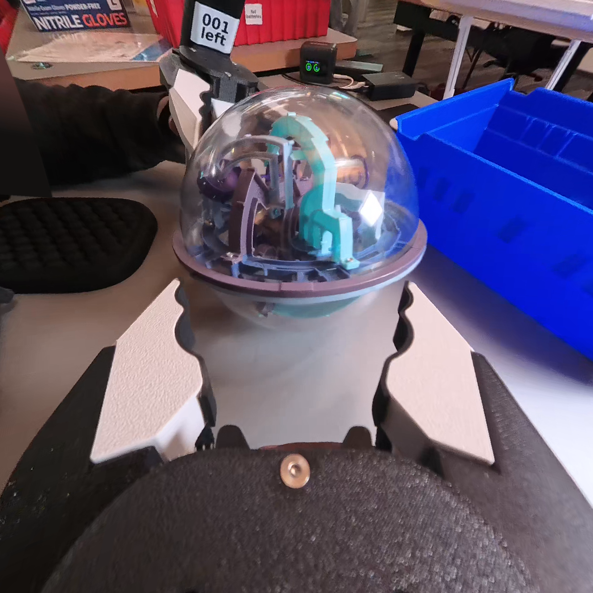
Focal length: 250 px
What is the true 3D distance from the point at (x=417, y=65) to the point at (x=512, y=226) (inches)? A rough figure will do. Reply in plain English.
About 154 inches apart.
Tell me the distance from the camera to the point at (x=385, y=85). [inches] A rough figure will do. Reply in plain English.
I'd say 20 inches.
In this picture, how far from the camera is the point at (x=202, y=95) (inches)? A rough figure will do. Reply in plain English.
It's 8 inches away.
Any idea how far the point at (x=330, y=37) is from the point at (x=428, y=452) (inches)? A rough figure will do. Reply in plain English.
I get 36 inches.
